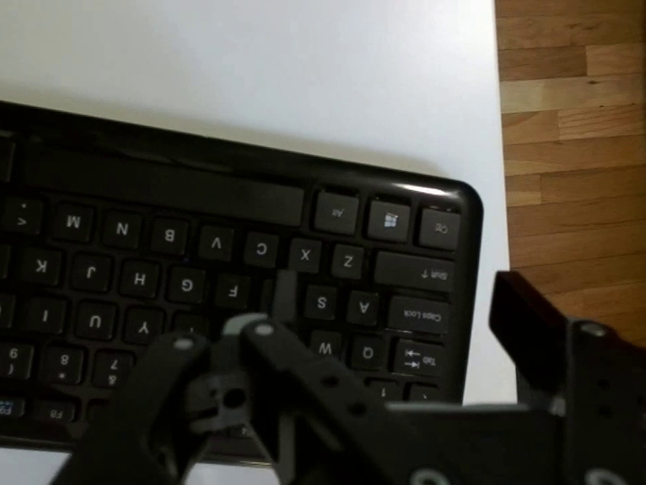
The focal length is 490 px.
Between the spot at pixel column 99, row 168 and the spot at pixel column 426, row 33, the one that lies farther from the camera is the spot at pixel column 426, row 33.
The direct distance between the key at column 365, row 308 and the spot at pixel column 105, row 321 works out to 108 millimeters.
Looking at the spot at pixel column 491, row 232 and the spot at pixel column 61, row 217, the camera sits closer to the spot at pixel column 61, row 217.
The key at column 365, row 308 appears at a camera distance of 215 millimeters.
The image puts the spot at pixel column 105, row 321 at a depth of 198 millimeters.
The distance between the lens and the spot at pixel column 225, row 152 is 209 millimeters.
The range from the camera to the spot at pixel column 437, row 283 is 222 millimeters.
